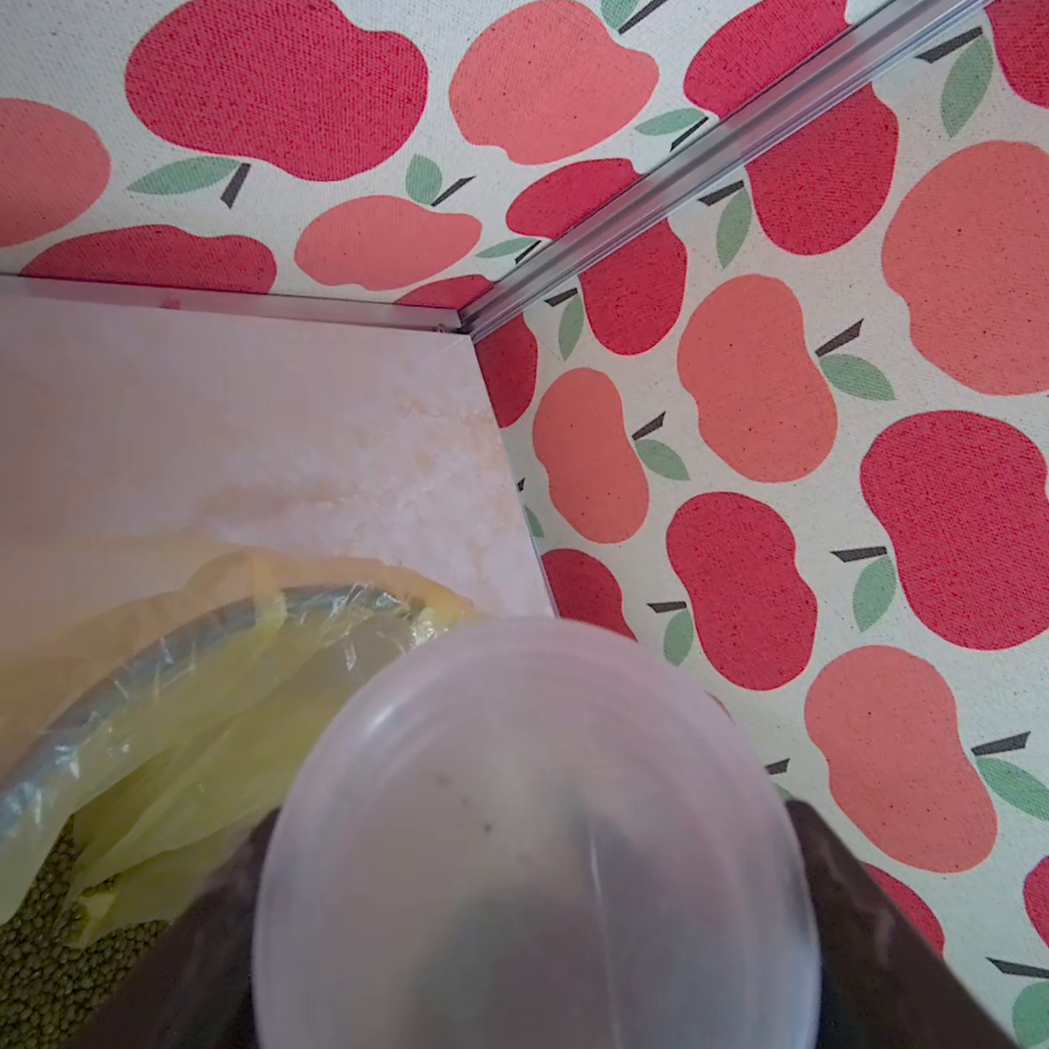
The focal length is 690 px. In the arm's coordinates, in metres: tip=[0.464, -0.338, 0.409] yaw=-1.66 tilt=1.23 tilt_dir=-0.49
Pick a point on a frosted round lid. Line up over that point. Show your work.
Frosted round lid: at (531, 901)
Where the gripper would land: (536, 835)
Offset right in the image ≈ -0.011 m
Offset up in the image ≈ -0.008 m
Image right, in the arm's axes = (cos(yaw), sin(yaw)) = (cos(-1.66), sin(-1.66)) = (-0.089, -0.996)
Image up, in the arm's axes = (-sin(yaw), cos(yaw)) = (0.996, -0.089)
Move = offset right × image right + offset up × image up = -0.011 × (-0.089, -0.996) + (-0.008) × (0.996, -0.089) = (-0.007, 0.012) m
Goal = tip + move = (0.464, -0.338) + (-0.007, 0.012) = (0.457, -0.326) m
Distance to move = √((-0.007)² + 0.012²) = 0.014 m
Lined up before the move (within 0.02 m)? 0.014 < 0.02, so yes
